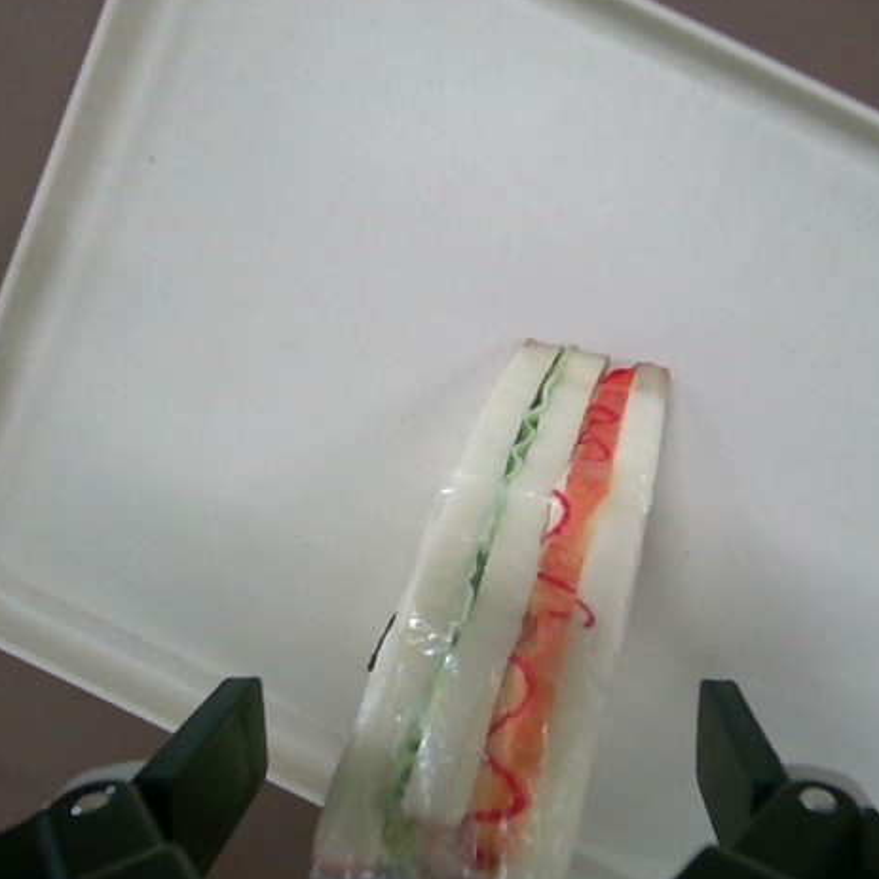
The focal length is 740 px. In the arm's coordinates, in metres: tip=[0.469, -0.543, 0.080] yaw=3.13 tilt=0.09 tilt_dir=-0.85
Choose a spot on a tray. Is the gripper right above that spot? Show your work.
Tray: pixel (316, 202)
Spot straight below the gripper: (487, 690)
Error right in the image ≈ -0.061 m
Error up in the image ≈ 0.124 m
Image right, in the arm's axes = (cos(yaw), sin(yaw)) = (cos(3.13), sin(3.13)) = (-1.000, 0.012)
Image up, in the arm's axes = (-sin(yaw), cos(yaw)) = (-0.012, -1.000)
Move = error right × image right + error up × image up = -0.061 × (-1.000, 0.012) + 0.124 × (-0.012, -1.000) = (0.060, -0.125) m
Goal = tip + move = (0.469, -0.543) + (0.060, -0.125) = (0.529, -0.668) m
Length of the move = √(0.060² + (-0.125)²) = 0.139 m
Lined up (within 0.02 m)? 0.139 ≥ 0.02, so no
